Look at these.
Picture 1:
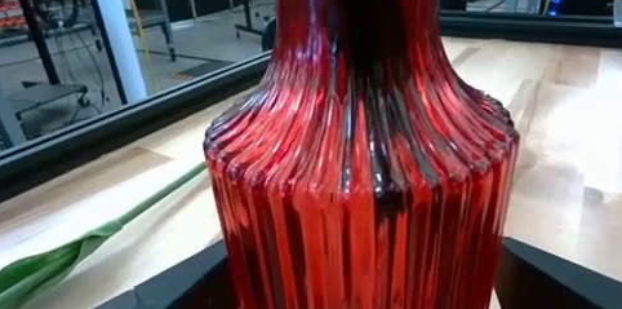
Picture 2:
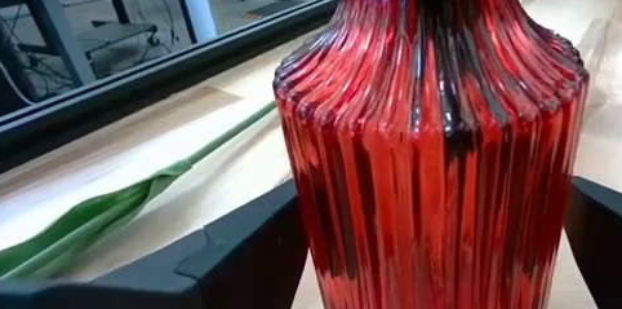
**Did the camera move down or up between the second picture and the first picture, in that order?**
up

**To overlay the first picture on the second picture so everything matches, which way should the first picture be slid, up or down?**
up

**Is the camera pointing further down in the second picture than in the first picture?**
yes

